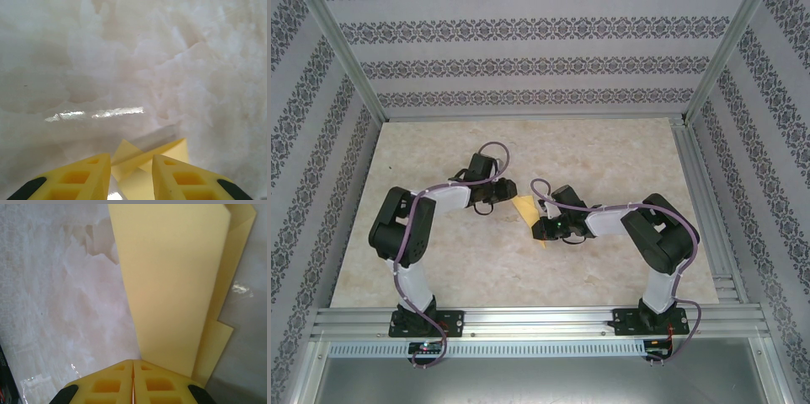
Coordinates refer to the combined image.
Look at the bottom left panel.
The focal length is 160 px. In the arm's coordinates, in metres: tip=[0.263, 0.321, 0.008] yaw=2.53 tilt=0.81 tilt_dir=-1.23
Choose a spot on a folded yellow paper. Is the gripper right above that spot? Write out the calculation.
Folded yellow paper: pixel (171, 279)
Spot straight below the gripper: (138, 365)
Offset right in the picture ≈ 0.026 m
Offset up in the picture ≈ 0.047 m
Picture right, in the arm's axes = (cos(yaw), sin(yaw)) = (cos(2.53), sin(2.53)) = (-0.819, 0.574)
Picture up, in the arm's axes = (-sin(yaw), cos(yaw)) = (-0.574, -0.819)
Move = offset right * picture right + offset up * picture up = 0.026 * (-0.819, 0.574) + 0.047 * (-0.574, -0.819) = (-0.048, -0.024) m
New position = tip + move = (0.263, 0.321) + (-0.048, -0.024) = (0.215, 0.297) m
Distance to move = sqrt((-0.048)^2 + (-0.024)^2) = 0.054 m
Lined up (within 0.02 m)? 0.054 >= 0.02, so no
